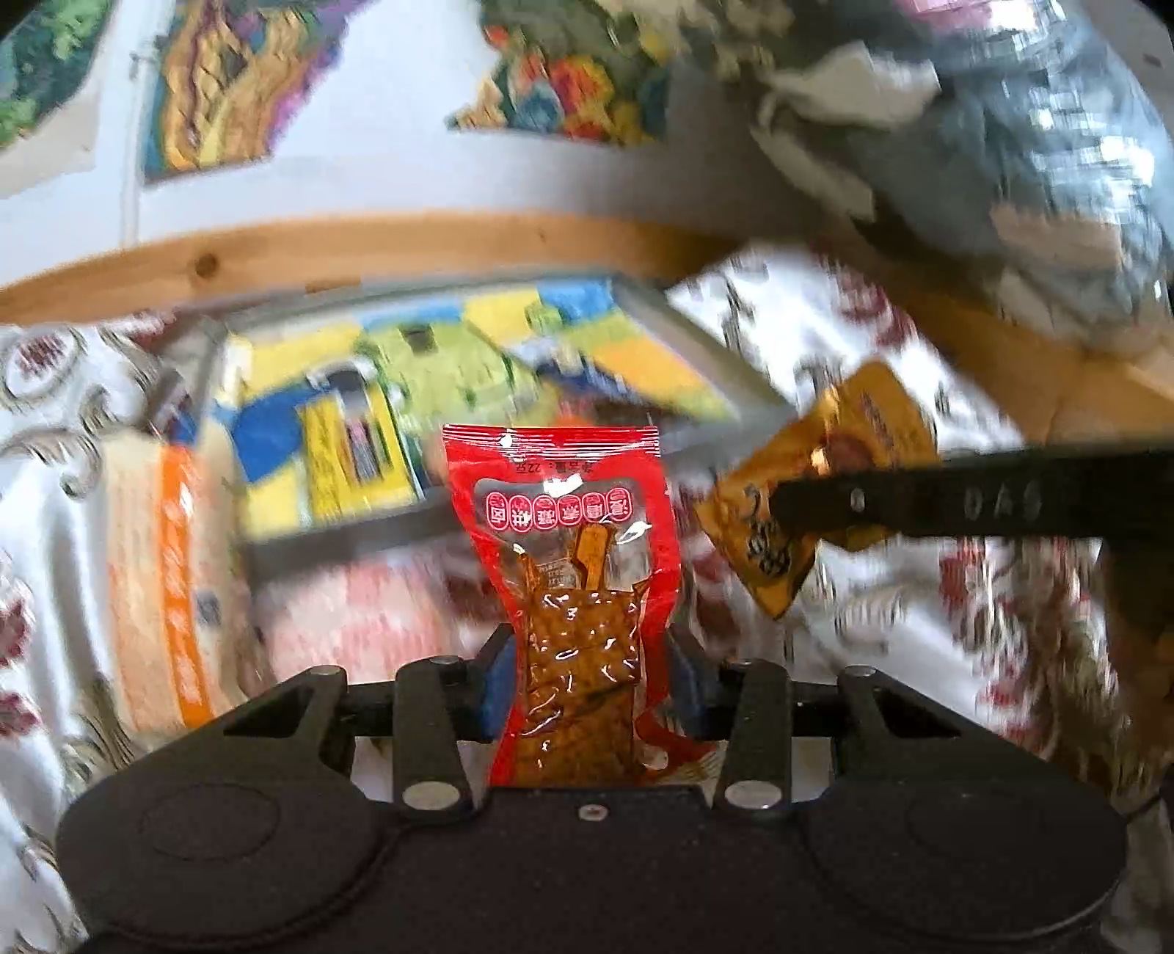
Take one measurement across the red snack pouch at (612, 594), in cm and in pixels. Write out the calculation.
Physical size ~ 5.3 cm
Edge pixels: (506, 609), (679, 585)
Size in the image = sqrt((679 - 506)**2 + (609 - 585)**2) = 175 px
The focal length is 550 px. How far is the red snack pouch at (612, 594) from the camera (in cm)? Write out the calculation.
Depth = focal length * physical size / size in the image = 550 * 5.3 / 175 = 16.7 cm
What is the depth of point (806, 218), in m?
0.621
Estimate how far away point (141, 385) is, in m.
0.251
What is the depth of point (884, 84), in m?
0.262
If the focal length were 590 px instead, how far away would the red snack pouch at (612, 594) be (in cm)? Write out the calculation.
Depth = focal length * physical size / size in the image = 590 * 5.3 / 175 = 17.9 cm
